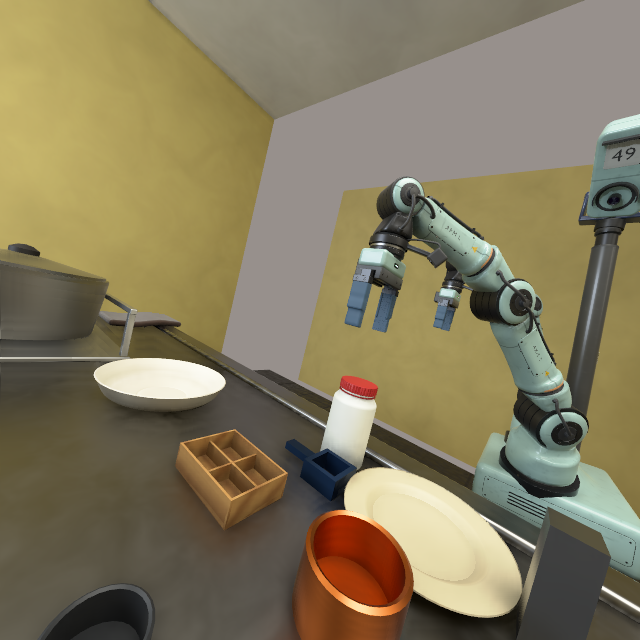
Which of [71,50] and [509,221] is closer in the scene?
[71,50]

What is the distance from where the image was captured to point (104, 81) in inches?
70.58

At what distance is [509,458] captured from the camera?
666 mm

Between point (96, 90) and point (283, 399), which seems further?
point (96, 90)

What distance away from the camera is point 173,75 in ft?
6.80

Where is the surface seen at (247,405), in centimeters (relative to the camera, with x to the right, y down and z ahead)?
(-17.2, 20.3, 63.3)

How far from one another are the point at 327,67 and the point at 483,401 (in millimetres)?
3247

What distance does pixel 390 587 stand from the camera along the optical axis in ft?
0.84

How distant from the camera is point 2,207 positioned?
62.29 inches

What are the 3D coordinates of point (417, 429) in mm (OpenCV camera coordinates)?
(1108, 1245, 3025)

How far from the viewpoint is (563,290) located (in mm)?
2397

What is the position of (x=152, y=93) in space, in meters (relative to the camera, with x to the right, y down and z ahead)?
(-1.258, -1.701, 1.998)

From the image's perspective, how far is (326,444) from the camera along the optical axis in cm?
47.5

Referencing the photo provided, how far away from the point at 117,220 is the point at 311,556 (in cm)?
252.0

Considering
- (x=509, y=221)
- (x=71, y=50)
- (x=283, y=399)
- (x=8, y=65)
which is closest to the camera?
(x=283, y=399)

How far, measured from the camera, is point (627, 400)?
6.872 feet

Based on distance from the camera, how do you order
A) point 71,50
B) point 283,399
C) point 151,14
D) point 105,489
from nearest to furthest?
point 105,489 < point 283,399 < point 71,50 < point 151,14

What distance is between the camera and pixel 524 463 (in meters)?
0.63

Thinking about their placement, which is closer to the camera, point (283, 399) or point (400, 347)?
point (283, 399)

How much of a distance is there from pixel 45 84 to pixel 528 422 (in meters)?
2.88

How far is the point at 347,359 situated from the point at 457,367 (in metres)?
1.38

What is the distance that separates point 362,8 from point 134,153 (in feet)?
5.92

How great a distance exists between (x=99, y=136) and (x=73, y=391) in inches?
86.31
